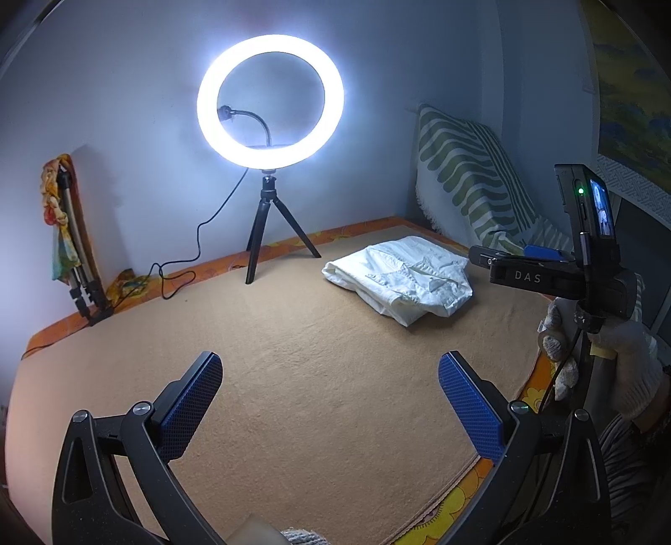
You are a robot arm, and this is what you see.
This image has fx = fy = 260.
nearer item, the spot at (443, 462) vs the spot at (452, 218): the spot at (443, 462)
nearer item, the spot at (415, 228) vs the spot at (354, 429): the spot at (354, 429)
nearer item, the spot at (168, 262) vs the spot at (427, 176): the spot at (168, 262)
